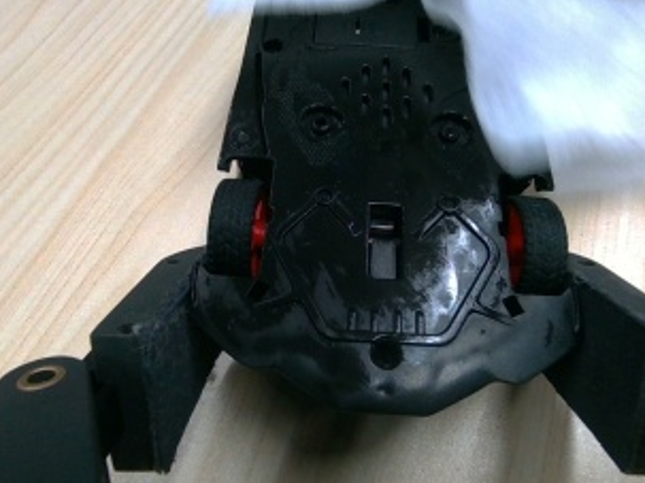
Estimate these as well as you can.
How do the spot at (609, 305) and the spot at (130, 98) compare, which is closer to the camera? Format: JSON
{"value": "spot at (609, 305)"}
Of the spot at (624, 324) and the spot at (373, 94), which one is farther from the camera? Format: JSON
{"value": "spot at (373, 94)"}
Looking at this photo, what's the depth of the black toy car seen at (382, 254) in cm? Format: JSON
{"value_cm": 7.7}
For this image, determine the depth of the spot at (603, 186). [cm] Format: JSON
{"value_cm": 12.2}
